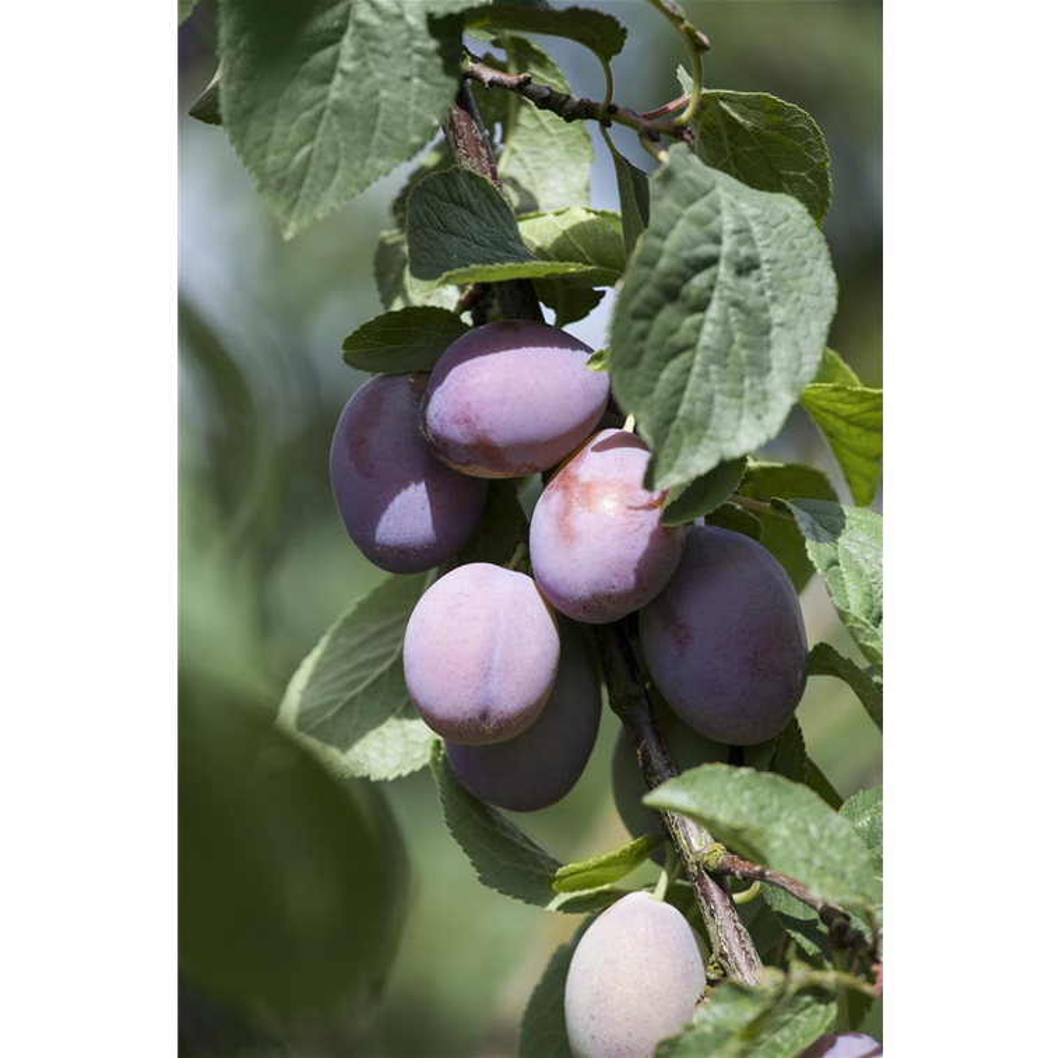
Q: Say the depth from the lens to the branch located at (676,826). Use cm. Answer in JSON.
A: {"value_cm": 41.6}
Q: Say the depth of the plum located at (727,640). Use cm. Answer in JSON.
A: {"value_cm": 41.7}
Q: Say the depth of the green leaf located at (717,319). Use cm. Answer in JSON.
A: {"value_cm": 36.5}
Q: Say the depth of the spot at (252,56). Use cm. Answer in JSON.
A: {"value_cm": 36.9}
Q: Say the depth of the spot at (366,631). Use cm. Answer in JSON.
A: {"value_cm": 52.8}
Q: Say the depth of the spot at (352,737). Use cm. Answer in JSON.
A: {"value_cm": 51.4}
